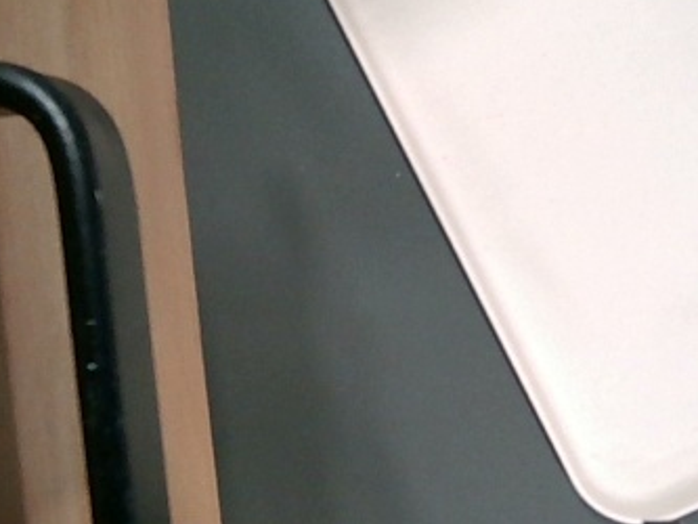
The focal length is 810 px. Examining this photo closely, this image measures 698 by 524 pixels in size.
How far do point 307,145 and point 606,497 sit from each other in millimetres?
221

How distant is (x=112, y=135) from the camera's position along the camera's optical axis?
14.1 centimetres

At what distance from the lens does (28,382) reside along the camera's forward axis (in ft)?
0.544

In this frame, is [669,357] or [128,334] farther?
[669,357]

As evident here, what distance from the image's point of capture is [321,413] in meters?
0.403

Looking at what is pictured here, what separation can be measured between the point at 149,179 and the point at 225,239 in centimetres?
17.3

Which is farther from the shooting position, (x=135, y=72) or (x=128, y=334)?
(x=135, y=72)

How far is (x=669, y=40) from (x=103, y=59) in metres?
0.249

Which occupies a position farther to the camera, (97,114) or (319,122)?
(319,122)

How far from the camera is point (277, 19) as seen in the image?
394 mm

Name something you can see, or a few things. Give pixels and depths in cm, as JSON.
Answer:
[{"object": "handle bar", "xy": [101, 382], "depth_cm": 12.3}]

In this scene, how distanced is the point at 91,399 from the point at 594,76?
0.299 m

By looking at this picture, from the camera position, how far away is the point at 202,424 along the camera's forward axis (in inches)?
9.74

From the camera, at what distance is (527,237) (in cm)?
37.2

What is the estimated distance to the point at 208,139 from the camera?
40.7cm

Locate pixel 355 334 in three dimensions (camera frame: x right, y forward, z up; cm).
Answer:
(0.4, 39.6, -3.5)

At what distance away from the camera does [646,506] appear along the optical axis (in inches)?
14.37

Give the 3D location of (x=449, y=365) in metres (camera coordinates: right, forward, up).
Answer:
(0.049, 0.386, -0.050)
